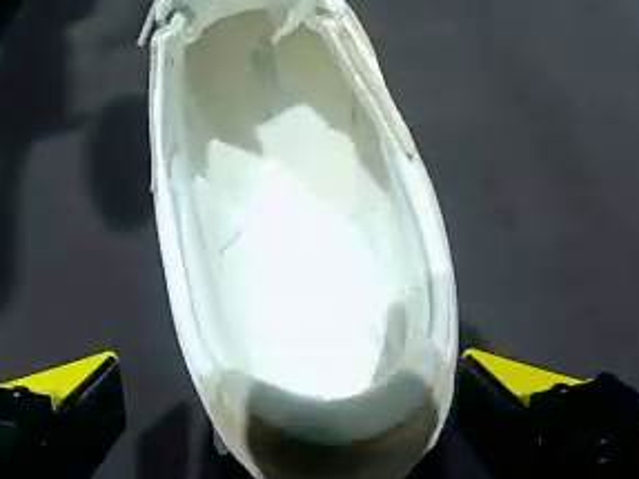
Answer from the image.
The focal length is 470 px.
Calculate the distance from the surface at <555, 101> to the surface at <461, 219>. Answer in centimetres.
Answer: 10.7
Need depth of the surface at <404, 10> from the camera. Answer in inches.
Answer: 11.3
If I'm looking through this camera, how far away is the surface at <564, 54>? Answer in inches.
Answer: 10.5
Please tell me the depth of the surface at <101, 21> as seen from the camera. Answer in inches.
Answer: 11.7
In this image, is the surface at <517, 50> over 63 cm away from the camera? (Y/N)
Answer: N.
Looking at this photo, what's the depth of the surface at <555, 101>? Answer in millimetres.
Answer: 252
